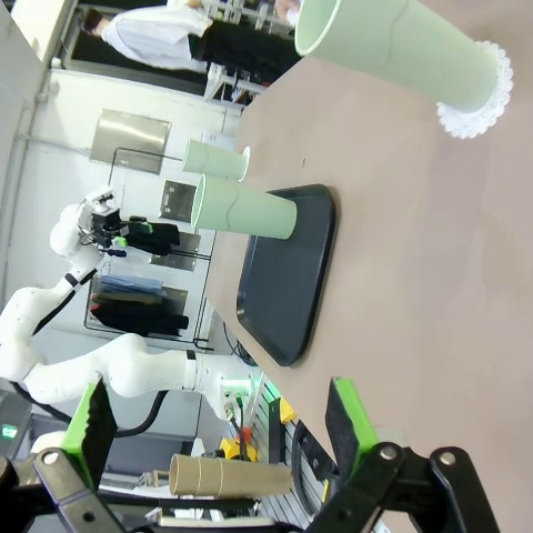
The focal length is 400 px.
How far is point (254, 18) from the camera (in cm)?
286.2
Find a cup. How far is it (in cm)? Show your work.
Location: (227, 205)
Edge pixels: (240, 232), (249, 186)
Apparent size = sqrt((249 - 240)**2 + (232 - 186)**2) = 47 px
Physical size ~ 7.3 cm
Distance from the camera = focal length * physical size / apparent size = 400 * 7.3 / 47 = 62.1 cm
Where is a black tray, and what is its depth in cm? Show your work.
Location: (283, 274)
Edge pixels: (265, 349), (304, 187)
Apparent size = sqrt((304 - 265)**2 + (349 - 187)**2) = 167 px
Physical size ~ 26.4 cm
Distance from the camera = focal length * physical size / apparent size = 400 * 26.4 / 167 = 63.2 cm
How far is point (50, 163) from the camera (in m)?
4.092
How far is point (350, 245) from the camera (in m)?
0.463
